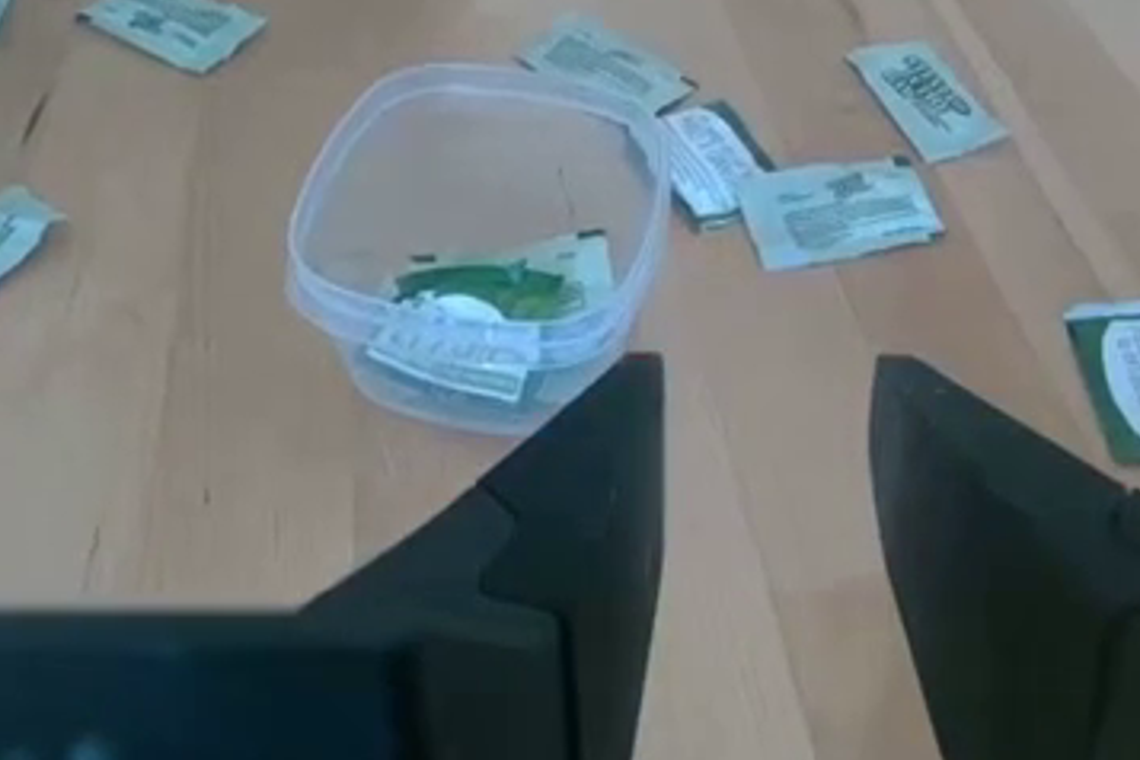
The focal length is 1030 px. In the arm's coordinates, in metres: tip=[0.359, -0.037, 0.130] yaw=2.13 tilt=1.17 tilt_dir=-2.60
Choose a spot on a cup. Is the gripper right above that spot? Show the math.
Cup: pixel (445, 183)
Going straight down, the gripper lands: below the image
Error right in the image ≈ -0.078 m
Error up in the image ≈ 0.180 m
Image right, in the arm's axes = (cos(yaw), sin(yaw)) = (cos(2.13), sin(2.13)) = (-0.531, 0.848)
Image up, in the arm's axes = (-sin(yaw), cos(yaw)) = (-0.848, -0.531)
Move = error right × image right + error up × image up = -0.078 × (-0.531, 0.848) + 0.180 × (-0.848, -0.531) = (-0.111, -0.162) m
Target = tip + move = (0.359, -0.037) + (-0.111, -0.162) = (0.248, -0.199) m
Length of the move = √((-0.111)² + (-0.162)²) = 0.196 m
Lined up (within 0.02 m)? 0.196 ≥ 0.02, so no
